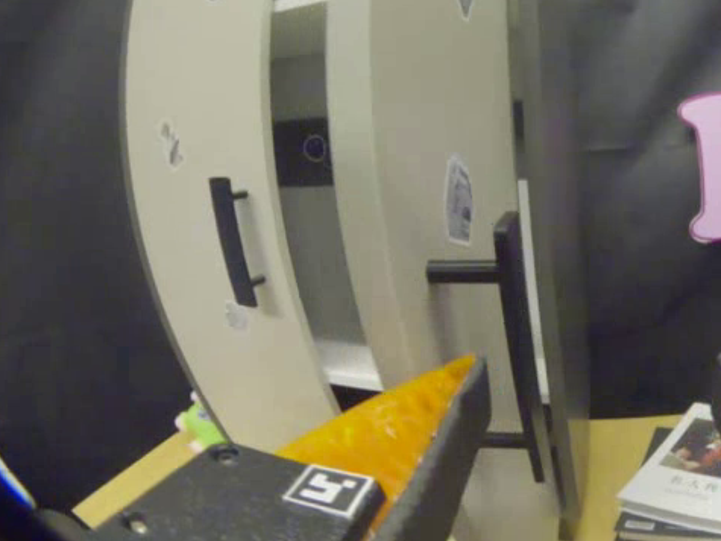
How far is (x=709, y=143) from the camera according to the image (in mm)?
664

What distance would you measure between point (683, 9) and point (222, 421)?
3.699 ft

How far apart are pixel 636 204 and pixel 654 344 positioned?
0.344 meters

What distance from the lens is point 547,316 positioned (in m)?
0.384

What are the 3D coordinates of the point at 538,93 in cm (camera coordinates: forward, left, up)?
(32.1, -12.6, 14.9)

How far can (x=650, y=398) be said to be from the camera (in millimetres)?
909

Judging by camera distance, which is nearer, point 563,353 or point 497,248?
point 497,248

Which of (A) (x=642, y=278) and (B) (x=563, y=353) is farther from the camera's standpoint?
(A) (x=642, y=278)

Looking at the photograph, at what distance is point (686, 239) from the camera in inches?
29.76

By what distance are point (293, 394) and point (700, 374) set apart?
82.3cm

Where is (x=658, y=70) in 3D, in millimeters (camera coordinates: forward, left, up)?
(679, -514, 408)

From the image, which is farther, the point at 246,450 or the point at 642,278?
the point at 642,278

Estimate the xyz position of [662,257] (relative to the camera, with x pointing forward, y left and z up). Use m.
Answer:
(0.790, -0.562, 0.013)

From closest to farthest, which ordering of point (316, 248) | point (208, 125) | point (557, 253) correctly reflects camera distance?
point (557, 253)
point (208, 125)
point (316, 248)

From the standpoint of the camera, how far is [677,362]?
2.792 feet

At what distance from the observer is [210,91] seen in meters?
0.487

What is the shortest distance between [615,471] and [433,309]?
2.250ft

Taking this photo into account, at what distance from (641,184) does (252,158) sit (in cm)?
68.7

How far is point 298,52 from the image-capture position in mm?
731

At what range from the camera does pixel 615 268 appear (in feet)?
2.758

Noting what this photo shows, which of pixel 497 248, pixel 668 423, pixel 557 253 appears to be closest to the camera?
pixel 497 248

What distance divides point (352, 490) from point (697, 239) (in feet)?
2.954

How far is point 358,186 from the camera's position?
0.497 ft
